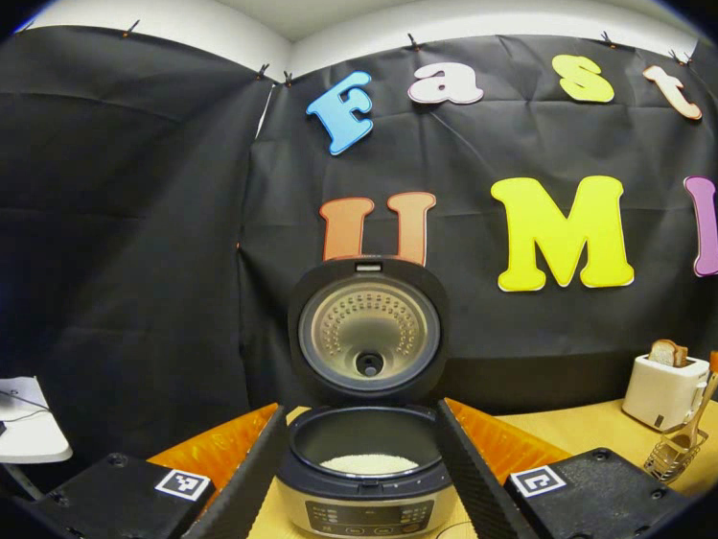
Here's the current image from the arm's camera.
Tell me the distance from the camera to the spot at <609, 351>. [inches] The spot at <609, 351> sits about 19.0 inches away.
Guess how far the spot at <289, 215> is from the lens. [inches] 32.7 inches or so.
Which is further off, the spot at <117, 303> or the spot at <270, 312>? The spot at <270, 312> sits farther back.
Going by depth from the camera, is the spot at <572, 128> the nearer one relative to the spot at <211, 358>? yes
Checking: how far is the spot at <463, 262> from my camera right now (inches)? 25.5 inches from the camera.
Distance from the spot at <211, 358> to the spot at <572, 128> (inches)? It's about 46.1 inches.
